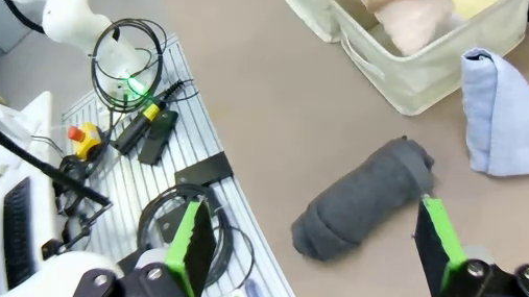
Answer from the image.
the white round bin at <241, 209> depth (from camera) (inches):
Not in frame.
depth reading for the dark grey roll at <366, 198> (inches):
18
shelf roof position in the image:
Not in this picture.
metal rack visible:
Yes.
